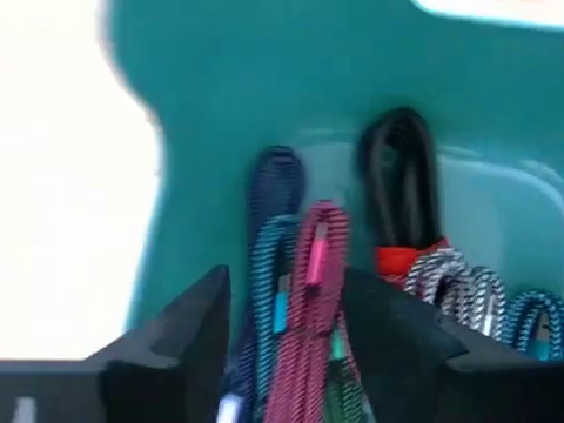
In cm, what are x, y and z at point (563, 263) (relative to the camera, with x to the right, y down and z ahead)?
(11.9, 2.2, 17.0)

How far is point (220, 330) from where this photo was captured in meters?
0.085

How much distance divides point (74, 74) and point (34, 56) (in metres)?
0.029

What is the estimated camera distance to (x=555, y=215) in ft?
0.561

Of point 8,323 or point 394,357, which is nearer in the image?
point 394,357

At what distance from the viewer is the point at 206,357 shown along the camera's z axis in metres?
0.072

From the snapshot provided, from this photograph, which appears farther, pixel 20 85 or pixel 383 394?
pixel 20 85

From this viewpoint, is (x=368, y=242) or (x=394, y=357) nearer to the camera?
(x=394, y=357)

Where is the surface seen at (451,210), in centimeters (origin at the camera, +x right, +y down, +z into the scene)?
(7.5, 0.0, 17.4)

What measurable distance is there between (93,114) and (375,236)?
0.164 m

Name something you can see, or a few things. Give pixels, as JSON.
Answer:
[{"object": "magenta cable", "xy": [315, 273]}]

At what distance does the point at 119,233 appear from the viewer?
198 millimetres

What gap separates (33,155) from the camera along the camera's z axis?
206mm

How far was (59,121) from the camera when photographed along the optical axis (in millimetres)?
206

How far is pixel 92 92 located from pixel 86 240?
0.272 feet

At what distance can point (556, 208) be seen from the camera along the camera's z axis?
0.171 meters

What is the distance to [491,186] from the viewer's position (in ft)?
0.568

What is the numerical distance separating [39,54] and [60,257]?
119 mm
